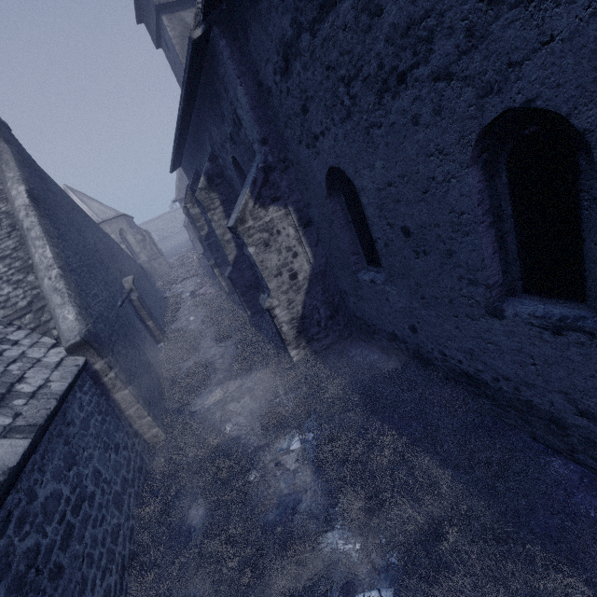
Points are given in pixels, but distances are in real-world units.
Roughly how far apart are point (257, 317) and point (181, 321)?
22.8 feet

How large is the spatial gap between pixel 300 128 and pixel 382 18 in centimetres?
236

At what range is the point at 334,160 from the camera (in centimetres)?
479

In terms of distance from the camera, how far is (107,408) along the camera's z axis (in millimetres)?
6246

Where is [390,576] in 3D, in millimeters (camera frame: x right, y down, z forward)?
(1050, 3172, 3412)

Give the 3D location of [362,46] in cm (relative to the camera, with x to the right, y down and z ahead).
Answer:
(70, -277, 327)

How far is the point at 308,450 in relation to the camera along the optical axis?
17.6 ft

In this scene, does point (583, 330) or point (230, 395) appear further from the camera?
point (230, 395)

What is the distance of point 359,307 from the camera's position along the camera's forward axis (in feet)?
22.3

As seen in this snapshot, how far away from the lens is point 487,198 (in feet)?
10.3

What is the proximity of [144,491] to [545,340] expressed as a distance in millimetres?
6850

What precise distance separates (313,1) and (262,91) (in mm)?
2299

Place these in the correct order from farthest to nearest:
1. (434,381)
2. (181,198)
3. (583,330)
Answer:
(181,198) > (434,381) > (583,330)

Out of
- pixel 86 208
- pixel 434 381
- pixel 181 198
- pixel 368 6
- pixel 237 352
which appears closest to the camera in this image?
pixel 368 6

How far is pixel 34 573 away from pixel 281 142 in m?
7.06

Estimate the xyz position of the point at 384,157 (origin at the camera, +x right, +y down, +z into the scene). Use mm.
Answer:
(1103, -1807, 3816)

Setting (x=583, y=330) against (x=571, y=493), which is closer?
(x=583, y=330)

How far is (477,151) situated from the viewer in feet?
9.45

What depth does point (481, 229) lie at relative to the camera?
3.19m

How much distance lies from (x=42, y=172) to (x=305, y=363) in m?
12.0

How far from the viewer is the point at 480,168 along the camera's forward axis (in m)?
3.02

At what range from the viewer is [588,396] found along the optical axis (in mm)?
3088

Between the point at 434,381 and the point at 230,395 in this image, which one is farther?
the point at 230,395
